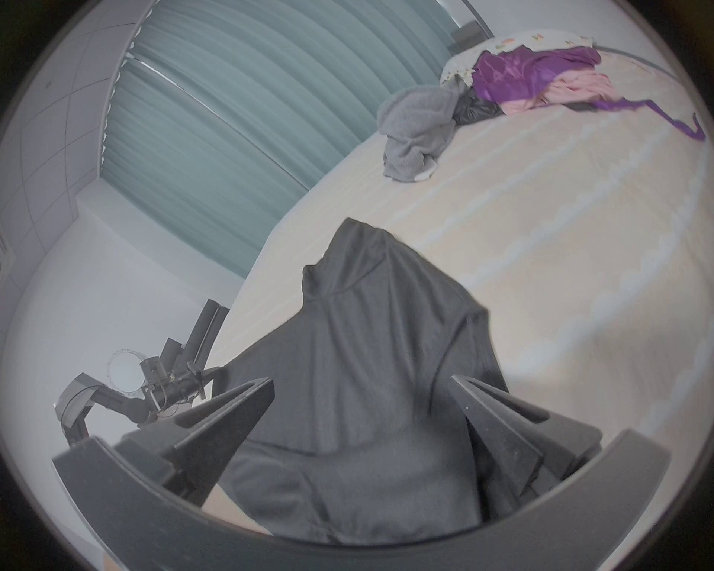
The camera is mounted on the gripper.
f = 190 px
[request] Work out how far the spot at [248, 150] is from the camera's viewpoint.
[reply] 1.249 m
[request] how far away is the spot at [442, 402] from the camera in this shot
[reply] 0.110 m
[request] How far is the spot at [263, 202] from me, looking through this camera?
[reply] 1.635 m
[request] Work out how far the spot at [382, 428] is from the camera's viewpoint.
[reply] 0.126 m
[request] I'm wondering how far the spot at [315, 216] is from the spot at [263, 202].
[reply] 1.375 m
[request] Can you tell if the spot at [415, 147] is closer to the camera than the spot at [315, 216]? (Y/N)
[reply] Y
